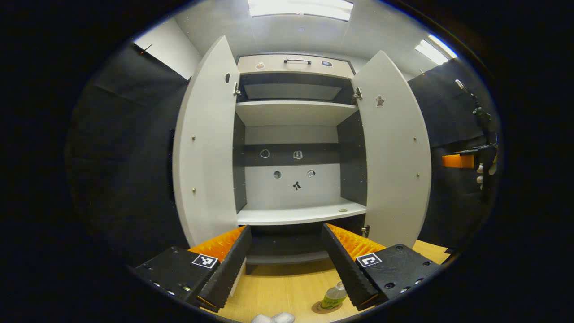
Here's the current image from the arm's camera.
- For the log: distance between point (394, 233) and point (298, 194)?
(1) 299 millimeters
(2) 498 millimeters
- (2) 498 millimeters
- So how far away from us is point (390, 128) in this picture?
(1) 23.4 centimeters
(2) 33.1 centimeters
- (2) 33.1 centimeters
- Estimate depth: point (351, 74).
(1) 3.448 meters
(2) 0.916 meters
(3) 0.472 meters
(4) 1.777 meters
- (3) 0.472 meters
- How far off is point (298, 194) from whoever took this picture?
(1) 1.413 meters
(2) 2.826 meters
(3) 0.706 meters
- (3) 0.706 meters
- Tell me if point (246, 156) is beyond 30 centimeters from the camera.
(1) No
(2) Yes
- (2) Yes
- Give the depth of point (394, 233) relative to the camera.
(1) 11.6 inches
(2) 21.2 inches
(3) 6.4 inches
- (1) 11.6 inches
